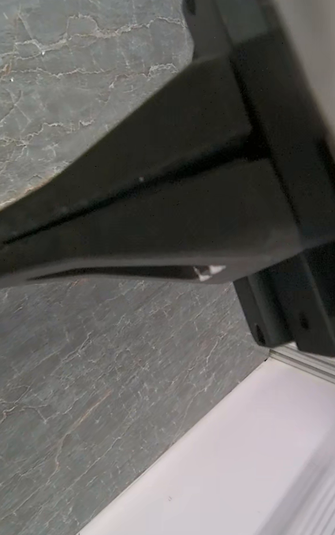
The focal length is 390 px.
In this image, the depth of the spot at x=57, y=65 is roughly 314mm.
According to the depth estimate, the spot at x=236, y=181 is 83mm from the camera.
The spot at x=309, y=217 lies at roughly 81mm from the camera.
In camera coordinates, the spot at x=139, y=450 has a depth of 560mm.
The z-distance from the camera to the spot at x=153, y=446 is 586mm.
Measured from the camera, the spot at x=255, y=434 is 685mm away.
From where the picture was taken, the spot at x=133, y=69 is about 370mm away.
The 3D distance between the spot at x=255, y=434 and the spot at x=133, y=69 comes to 602mm.
